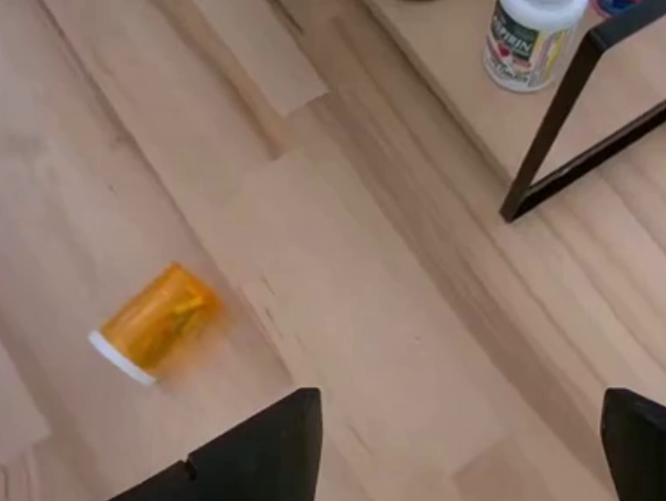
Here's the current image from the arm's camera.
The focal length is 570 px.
Before I go further, how long is the small orange medicine bottle?
0.068 m
Not the length, the width: how wide is the small orange medicine bottle?
0.036 m
Estimate the camera's range to the small orange medicine bottle.
0.334 m
Find the distance between the small orange medicine bottle at <163, 316> and the white cap at <103, 346>.
0.035 m
Can you tell how far the white cap at <103, 346> is from the camera?
0.317 m
